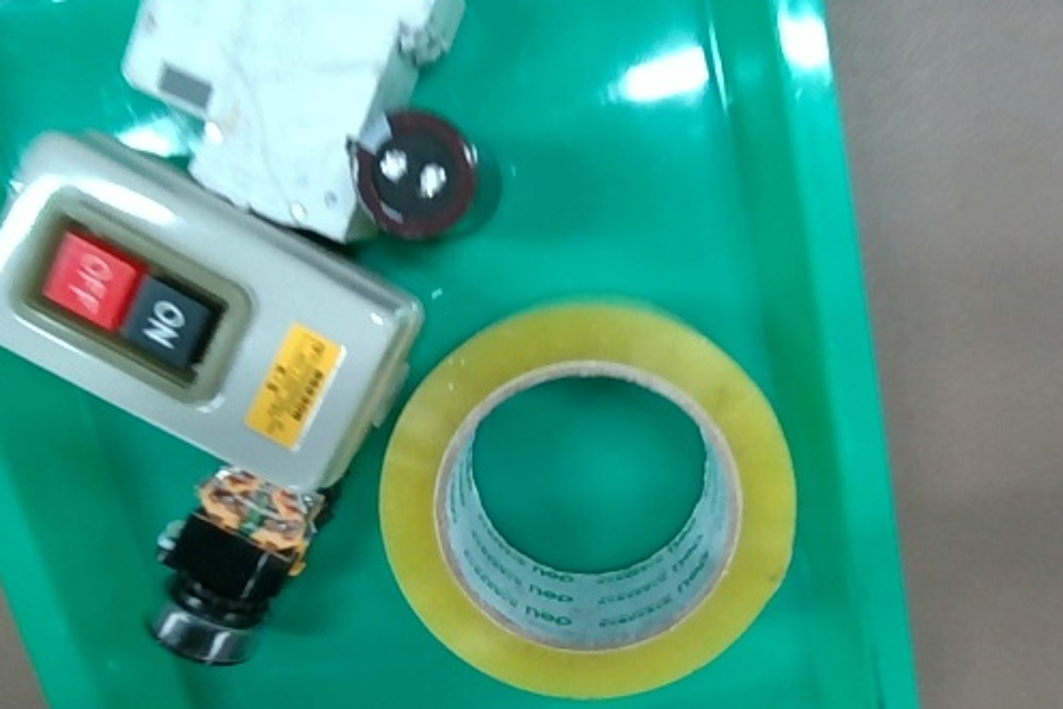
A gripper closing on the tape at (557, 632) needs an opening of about 111 mm.
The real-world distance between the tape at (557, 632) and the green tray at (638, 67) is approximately 166 mm.
